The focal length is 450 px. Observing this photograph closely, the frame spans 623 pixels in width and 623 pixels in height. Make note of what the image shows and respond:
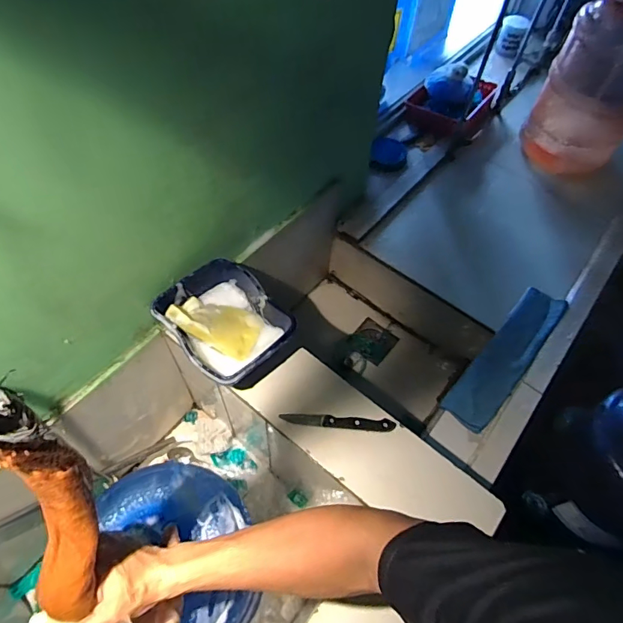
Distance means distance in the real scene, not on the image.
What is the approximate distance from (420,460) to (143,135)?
608 millimetres

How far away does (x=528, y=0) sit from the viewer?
5.353 feet

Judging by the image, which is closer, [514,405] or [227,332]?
[227,332]

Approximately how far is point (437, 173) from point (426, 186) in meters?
0.08

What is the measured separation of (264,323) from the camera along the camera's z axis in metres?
0.76

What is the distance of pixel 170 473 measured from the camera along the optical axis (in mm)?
648

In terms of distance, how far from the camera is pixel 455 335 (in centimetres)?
110.2

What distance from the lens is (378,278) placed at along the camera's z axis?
1.18 m

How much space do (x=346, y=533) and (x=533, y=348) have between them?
0.72 meters

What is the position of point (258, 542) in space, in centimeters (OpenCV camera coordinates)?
(-5.2, 23.0, 44.6)

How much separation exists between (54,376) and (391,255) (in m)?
0.77

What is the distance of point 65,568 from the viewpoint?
1.242ft

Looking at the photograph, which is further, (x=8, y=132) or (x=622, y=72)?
(x=622, y=72)

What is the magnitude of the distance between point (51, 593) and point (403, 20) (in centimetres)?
135.8

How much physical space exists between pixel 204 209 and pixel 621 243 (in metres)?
1.04

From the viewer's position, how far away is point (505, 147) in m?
1.39

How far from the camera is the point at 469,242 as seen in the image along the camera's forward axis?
3.667ft

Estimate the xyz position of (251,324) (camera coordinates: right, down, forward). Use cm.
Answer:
(-10.1, 2.2, 75.7)

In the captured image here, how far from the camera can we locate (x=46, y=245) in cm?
52.6

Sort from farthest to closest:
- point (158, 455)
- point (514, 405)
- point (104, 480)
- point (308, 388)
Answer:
point (158, 455) > point (514, 405) > point (104, 480) > point (308, 388)

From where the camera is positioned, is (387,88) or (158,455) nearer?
(158,455)

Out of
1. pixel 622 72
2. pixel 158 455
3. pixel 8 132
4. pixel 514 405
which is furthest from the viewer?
pixel 622 72

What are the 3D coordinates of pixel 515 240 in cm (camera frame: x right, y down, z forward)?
(53.4, -18.6, 117.0)
